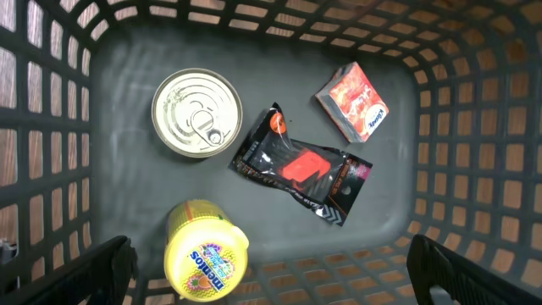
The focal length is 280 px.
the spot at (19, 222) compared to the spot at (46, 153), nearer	spot at (19, 222)
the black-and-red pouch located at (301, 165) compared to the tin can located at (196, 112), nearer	tin can
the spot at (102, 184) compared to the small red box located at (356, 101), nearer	spot at (102, 184)
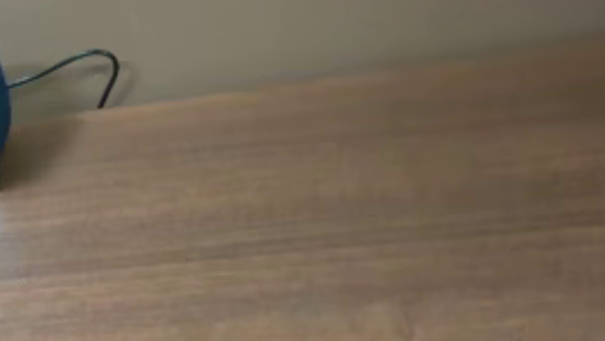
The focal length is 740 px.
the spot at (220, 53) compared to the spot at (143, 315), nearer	spot at (143, 315)
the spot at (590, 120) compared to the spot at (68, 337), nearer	spot at (68, 337)
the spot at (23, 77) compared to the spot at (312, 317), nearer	spot at (312, 317)
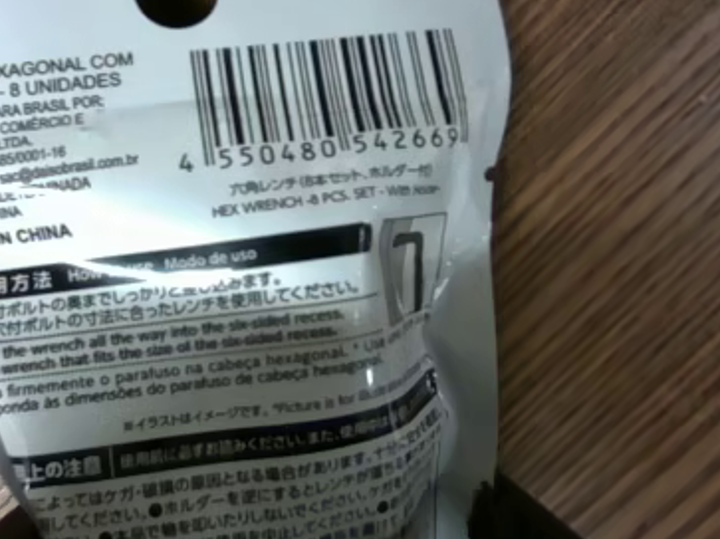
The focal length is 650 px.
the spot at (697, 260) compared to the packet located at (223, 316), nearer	packet located at (223, 316)
